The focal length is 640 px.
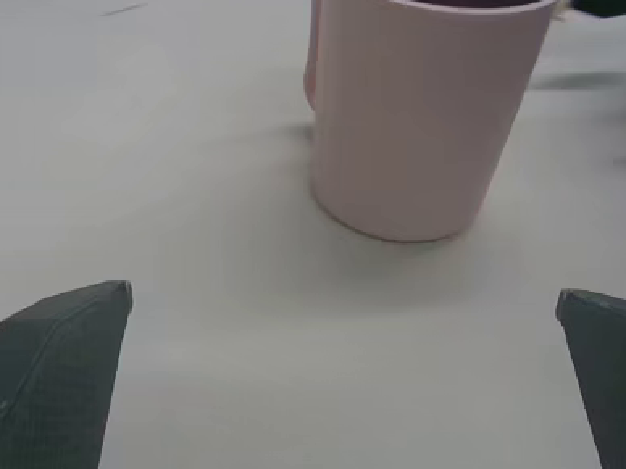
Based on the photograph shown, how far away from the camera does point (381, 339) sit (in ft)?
0.68

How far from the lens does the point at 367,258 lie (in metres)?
0.24

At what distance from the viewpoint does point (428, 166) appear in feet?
0.73

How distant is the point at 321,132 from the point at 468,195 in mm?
59

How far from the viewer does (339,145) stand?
0.754 ft

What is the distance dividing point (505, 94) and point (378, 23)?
4.9 centimetres

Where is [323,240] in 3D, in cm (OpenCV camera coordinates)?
(0.4, 0.3, 24.1)

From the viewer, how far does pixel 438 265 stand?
0.24 meters

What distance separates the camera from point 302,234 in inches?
9.57

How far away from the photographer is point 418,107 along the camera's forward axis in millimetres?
207

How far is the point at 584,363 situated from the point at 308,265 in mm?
143

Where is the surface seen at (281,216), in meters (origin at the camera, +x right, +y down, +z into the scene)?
(-0.012, -0.007, 0.249)

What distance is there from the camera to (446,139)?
0.21 metres

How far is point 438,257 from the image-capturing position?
9.44 inches

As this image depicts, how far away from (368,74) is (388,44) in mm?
13

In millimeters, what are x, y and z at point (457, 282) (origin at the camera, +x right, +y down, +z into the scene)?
(52, 18, 230)

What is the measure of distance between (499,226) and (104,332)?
0.20 m
